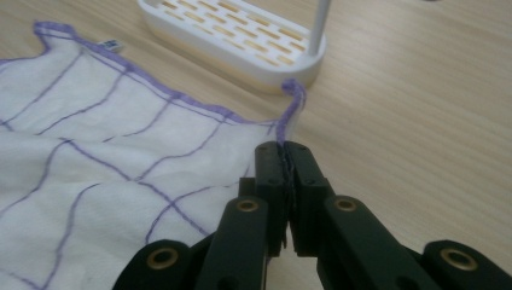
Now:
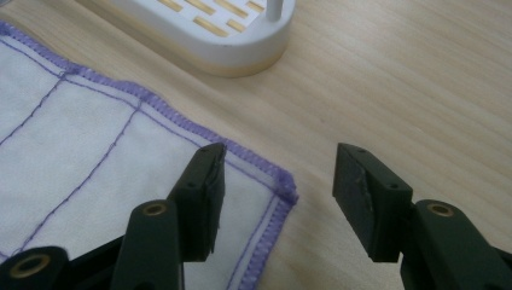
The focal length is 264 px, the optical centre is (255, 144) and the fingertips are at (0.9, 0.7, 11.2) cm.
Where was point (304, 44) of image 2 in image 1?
[331, 70]
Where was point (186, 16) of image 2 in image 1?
[249, 54]
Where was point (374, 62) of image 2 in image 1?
[383, 80]
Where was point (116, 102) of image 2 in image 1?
[207, 118]
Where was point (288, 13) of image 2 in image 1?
[322, 50]
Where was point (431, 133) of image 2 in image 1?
[430, 127]
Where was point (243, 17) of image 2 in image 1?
[287, 53]
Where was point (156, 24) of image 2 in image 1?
[232, 61]
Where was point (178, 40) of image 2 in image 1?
[247, 71]
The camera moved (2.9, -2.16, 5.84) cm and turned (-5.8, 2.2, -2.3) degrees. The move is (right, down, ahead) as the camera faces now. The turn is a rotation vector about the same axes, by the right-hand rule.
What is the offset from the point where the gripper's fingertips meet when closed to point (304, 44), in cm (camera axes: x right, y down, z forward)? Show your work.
In image 1: (331, 70)
Lens distortion: small
Without the rotation = (331, 70) rotated by (5.8, -2.2, 2.3) degrees = (326, 44)
Disparity in x = 326 − 304 = 22 px
Pixels from centre = 326 − 255 = 71 px
Depth = (focal length × move right − pixels from centre × move ahead) / disparity = (264 × 2.9 − 71 × 5.84) / 22 = (765.6 − 414.64) / 22 = 350.96 / 22 = 16.0 cm
Right of the camera = (x − centre x) × depth / focal length = (304 − 255) × 16.0 / 264 = 3.0 cm
Down from the camera = (y − centre y) × depth / focal length = (44 − 144) × 16.0 / 264 = -6.1 cm
From the fingertips = (right, down, depth) − fingertips = (3.0, -6.1, 16.0) − (0.9, 0.7, 11.2) = (2.1, -6.8, 4.8) cm
Would the fingertips close on that exact spot? no
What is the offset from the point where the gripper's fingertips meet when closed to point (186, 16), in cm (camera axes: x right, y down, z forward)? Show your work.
In image 1: (249, 54)
Lens distortion: small
Without the rotation = (249, 54) rotated by (5.8, -2.2, 2.3) degrees = (243, 22)
Disparity in x = 243 − 186 = 57 px
Pixels from centre = 243 − 255 = -12 px
Depth = (focal length × move right − pixels from centre × move ahead) / disparity = (264 × 2.9 − (-12) × 5.84) / 57 = (765.6 − (-70.08)) / 57 = 835.68 / 57 = 14.7 cm
Right of the camera = (x − centre x) × depth / focal length = (186 − 255) × 14.7 / 264 = -3.8 cm
Down from the camera = (y − centre y) × depth / focal length = (16 − 144) × 14.7 / 264 = -7.1 cm
From the fingertips = (right, down, depth) − fingertips = (-3.8, -7.1, 14.7) − (0.9, 0.7, 11.2) = (-4.7, -7.8, 3.5) cm
Would the fingertips close on that exact spot? no
